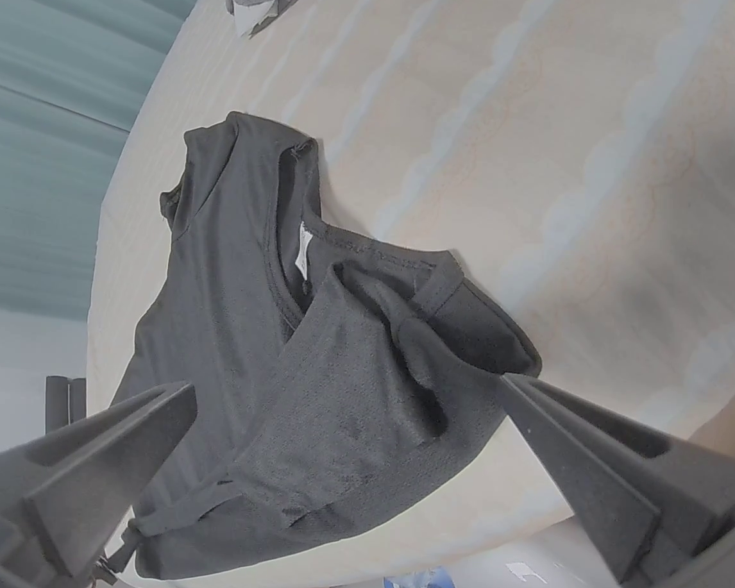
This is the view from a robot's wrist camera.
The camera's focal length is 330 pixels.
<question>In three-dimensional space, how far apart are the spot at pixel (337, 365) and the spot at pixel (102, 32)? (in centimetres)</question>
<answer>approximately 170.8 cm</answer>
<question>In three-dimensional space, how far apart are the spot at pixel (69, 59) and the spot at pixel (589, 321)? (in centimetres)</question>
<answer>approximately 184.6 cm</answer>
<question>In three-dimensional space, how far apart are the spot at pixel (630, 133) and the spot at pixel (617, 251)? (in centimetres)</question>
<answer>approximately 4.7 cm</answer>
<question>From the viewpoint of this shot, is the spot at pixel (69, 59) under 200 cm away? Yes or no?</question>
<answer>yes</answer>
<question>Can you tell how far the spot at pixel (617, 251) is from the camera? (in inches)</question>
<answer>approximately 4.3 in</answer>
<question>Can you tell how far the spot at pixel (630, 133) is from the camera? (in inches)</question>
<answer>approximately 4.0 in</answer>
